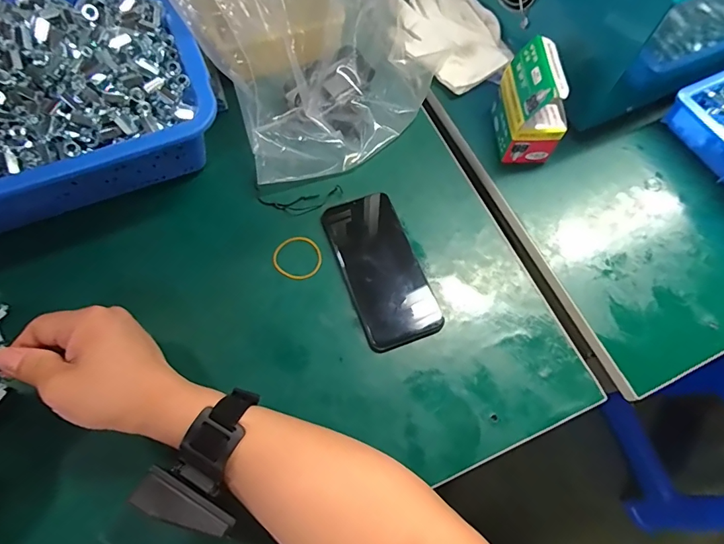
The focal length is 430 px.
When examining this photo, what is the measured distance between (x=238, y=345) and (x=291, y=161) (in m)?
0.192

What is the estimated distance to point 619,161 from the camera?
0.490 metres

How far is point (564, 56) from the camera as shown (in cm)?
48.2

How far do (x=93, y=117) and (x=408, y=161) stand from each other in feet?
0.978

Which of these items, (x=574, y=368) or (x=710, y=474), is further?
(x=710, y=474)

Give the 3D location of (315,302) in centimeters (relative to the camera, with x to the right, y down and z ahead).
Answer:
(-4.4, 2.8, 41.1)

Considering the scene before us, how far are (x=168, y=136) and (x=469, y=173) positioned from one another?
299mm

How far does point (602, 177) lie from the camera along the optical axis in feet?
1.593

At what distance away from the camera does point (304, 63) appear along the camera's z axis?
45.5cm

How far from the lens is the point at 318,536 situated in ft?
0.921

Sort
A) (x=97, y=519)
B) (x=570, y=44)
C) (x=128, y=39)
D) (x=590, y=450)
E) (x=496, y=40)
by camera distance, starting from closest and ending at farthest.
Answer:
(x=97, y=519), (x=128, y=39), (x=570, y=44), (x=496, y=40), (x=590, y=450)

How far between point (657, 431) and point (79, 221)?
1354mm

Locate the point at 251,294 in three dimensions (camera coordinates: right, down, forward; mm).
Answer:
(-105, 21, 415)

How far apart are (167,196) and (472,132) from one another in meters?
0.340

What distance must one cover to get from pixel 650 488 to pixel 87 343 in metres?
1.117

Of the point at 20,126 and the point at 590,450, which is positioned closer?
the point at 20,126

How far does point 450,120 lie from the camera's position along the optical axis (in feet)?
1.626

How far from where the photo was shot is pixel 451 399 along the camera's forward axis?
0.381 meters

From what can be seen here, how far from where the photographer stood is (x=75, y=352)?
12.01 inches

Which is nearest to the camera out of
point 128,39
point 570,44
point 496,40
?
point 128,39

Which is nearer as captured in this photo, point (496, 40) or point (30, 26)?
point (30, 26)

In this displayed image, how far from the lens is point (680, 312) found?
1.386 ft

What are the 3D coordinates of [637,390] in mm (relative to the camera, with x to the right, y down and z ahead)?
(248, 107, 390)
